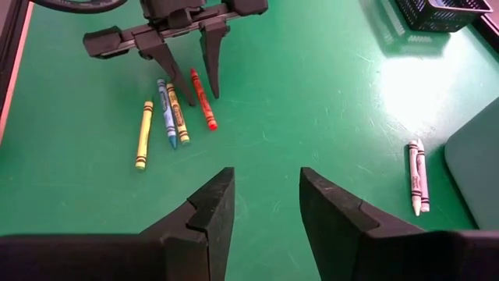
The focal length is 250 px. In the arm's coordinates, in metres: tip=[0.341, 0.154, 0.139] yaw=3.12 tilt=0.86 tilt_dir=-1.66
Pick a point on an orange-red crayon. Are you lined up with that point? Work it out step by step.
Orange-red crayon: pixel (201, 98)
Going straight down, the gripper lands at: (245, 233)
Error right in the image ≈ -0.053 m
Error up in the image ≈ 0.146 m
Image right, in the arm's axes = (cos(yaw), sin(yaw)) = (cos(3.12), sin(3.12)) = (-1.000, 0.022)
Image up, in the arm's axes = (-sin(yaw), cos(yaw)) = (-0.022, -1.000)
Move = error right * image right + error up * image up = -0.053 * (-1.000, 0.022) + 0.146 * (-0.022, -1.000) = (0.050, -0.147) m
Target = tip + move = (0.341, 0.154) + (0.050, -0.147) = (0.391, 0.007) m
Distance to move = sqrt(0.050^2 + (-0.147)^2) = 0.155 m
Lined up (within 0.02 m)? 0.155 >= 0.02, so no
